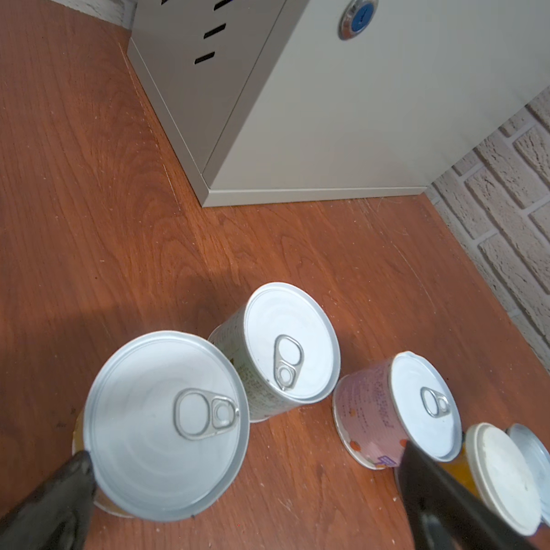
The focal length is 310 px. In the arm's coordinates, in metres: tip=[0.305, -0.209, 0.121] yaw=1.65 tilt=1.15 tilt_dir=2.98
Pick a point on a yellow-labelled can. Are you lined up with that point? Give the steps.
Yellow-labelled can: at (166, 424)
Going straight down, the gripper lands at: (188, 483)
Gap right in the image ≈ -0.012 m
Gap up in the image ≈ 0.020 m
Image right, in the arm's axes = (cos(yaw), sin(yaw)) = (cos(1.65), sin(1.65)) = (-0.079, 0.997)
Image up, in the arm's axes = (-sin(yaw), cos(yaw)) = (-0.997, -0.079)
Move = gap right * image right + gap up * image up = -0.012 * (-0.079, 0.997) + 0.020 * (-0.997, -0.079) = (-0.019, -0.014) m
Goal = tip + move = (0.305, -0.209) + (-0.019, -0.014) = (0.286, -0.223) m
Distance to move = sqrt((-0.019)^2 + (-0.014)^2) = 0.024 m
Lined up (within 0.02 m)? 0.024 >= 0.02, so no
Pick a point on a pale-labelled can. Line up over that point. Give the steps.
Pale-labelled can: at (287, 347)
Going straight down, the gripper lands at: (188, 483)
Gap right in the image ≈ 0.058 m
Gap up in the image ≈ 0.070 m
Image right, in the arm's axes = (cos(yaw), sin(yaw)) = (cos(1.65), sin(1.65)) = (-0.079, 0.997)
Image up, in the arm's axes = (-sin(yaw), cos(yaw)) = (-0.997, -0.079)
Move = gap right * image right + gap up * image up = 0.058 * (-0.079, 0.997) + 0.070 * (-0.997, -0.079) = (-0.074, 0.052) m
Goal = tip + move = (0.305, -0.209) + (-0.074, 0.052) = (0.231, -0.157) m
Distance to move = sqrt((-0.074)^2 + 0.052^2) = 0.090 m
Lined up already (within 0.02 m)? 0.090 >= 0.02, so no
